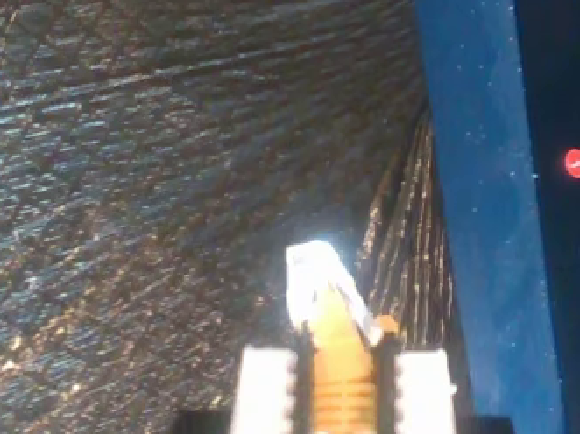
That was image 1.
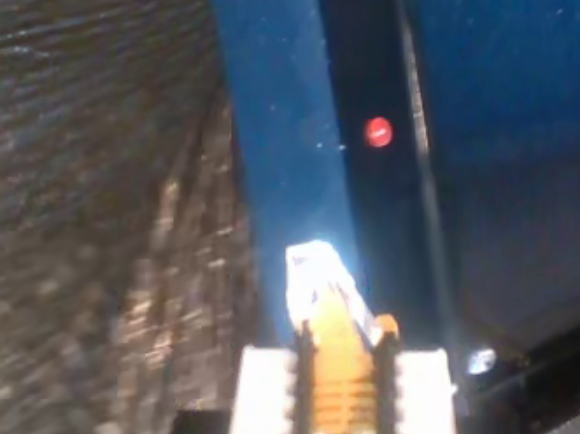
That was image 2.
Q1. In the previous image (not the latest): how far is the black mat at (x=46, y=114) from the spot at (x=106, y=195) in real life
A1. 2.5 cm

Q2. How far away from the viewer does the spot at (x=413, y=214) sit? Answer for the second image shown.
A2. 39.0 cm

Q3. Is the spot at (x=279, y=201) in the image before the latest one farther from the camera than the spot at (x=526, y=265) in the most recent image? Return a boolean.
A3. False

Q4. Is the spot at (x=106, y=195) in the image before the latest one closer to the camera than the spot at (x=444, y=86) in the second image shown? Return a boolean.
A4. True

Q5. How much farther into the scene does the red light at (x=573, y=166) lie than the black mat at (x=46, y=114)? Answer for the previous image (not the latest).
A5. 11.7 cm

